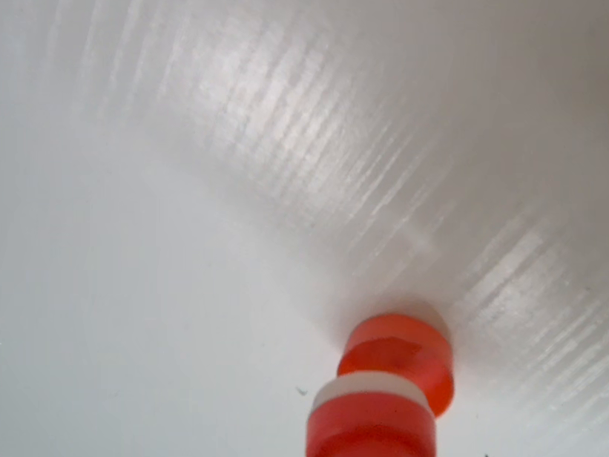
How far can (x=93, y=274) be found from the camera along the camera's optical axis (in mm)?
120

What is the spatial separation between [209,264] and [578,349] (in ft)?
0.27

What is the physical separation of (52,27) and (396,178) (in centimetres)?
6.5

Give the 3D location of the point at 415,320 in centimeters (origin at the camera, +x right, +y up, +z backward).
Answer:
(2.5, -1.9, -10.5)

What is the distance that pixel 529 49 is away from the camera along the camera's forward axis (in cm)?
7.5

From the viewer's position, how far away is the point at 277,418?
0.431 feet

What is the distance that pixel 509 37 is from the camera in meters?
0.07

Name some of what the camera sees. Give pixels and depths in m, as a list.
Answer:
- red stamp [371, 435]: 0.089 m
- red cap [408, 364]: 0.102 m

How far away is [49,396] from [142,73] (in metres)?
0.10

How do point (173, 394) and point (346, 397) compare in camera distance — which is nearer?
point (346, 397)

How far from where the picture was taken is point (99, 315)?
0.13m

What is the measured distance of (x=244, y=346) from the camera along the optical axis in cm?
12.1

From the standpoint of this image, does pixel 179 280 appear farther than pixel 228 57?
Yes

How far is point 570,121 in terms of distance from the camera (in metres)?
0.08

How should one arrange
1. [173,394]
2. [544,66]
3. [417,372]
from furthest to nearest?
[173,394] → [417,372] → [544,66]

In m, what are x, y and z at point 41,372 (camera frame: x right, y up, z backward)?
(-0.068, -0.036, -0.143)

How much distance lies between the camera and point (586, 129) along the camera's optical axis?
7.8 centimetres

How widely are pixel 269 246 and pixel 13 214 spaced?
56 mm
